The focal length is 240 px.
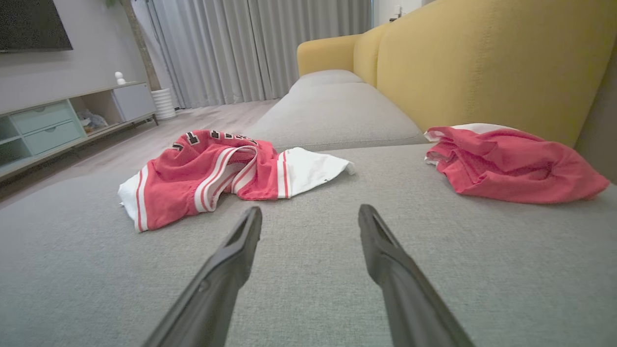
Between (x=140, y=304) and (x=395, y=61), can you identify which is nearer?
(x=140, y=304)

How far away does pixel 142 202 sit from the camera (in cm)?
27.7

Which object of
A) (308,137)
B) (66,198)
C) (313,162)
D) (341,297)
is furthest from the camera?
(308,137)

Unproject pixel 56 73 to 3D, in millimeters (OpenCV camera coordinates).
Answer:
(-2214, -883, 2062)

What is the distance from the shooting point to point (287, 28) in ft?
10.904

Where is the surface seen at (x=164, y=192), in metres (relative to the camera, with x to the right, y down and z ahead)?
(-0.169, 0.022, 0.279)

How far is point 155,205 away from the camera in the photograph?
0.274m

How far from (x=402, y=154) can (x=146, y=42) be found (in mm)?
3903

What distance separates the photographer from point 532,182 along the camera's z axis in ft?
0.817

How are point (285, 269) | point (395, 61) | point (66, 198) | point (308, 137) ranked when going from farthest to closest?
point (395, 61), point (308, 137), point (66, 198), point (285, 269)

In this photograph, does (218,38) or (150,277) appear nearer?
(150,277)

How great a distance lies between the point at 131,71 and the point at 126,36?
40.4 centimetres

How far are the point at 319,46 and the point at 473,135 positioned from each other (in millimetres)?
2654

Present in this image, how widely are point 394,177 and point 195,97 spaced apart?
4.055m

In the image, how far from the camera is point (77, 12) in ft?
7.513

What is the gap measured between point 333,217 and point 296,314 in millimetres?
110

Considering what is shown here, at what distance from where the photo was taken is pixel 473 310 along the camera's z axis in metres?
0.161

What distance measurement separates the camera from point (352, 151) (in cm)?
45.6

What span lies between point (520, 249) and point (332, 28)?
3.661m

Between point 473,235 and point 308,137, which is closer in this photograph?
point 473,235

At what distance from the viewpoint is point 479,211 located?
0.249 meters

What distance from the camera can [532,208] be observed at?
0.248 metres

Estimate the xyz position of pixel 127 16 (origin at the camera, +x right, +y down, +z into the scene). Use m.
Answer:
(-2.054, -1.777, 2.760)
